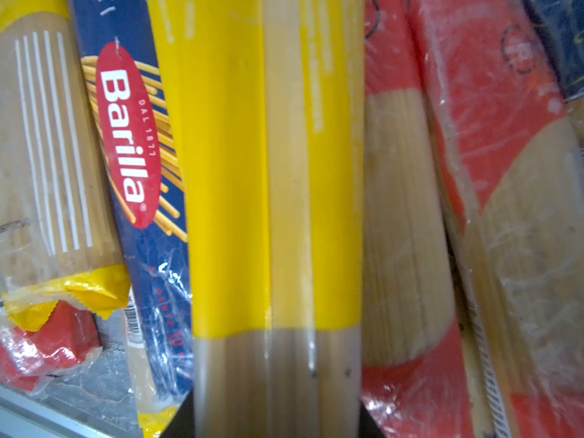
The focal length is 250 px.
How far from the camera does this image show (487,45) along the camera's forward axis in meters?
0.111

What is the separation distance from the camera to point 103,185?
124 millimetres

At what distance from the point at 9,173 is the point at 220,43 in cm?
14.6

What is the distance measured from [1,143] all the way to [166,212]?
10.4cm

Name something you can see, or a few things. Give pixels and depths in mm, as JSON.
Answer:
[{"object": "dark-blue Barilla pack", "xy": [128, 136], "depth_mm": 111}]

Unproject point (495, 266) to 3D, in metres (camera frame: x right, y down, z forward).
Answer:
(0.090, 0.020, 0.117)

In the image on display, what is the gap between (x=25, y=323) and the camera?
6.36 inches

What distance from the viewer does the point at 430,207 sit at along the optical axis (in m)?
0.112

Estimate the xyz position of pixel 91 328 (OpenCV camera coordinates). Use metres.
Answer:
(-0.164, 0.084, 0.188)

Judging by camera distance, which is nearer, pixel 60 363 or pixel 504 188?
pixel 504 188

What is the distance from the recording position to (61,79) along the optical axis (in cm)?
12.1

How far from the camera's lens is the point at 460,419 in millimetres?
112

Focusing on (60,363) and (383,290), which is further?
(60,363)

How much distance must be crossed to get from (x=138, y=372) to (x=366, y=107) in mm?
209

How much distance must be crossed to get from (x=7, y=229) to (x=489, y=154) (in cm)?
23.7

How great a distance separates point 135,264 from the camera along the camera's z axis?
119 mm

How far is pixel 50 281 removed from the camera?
0.114 m
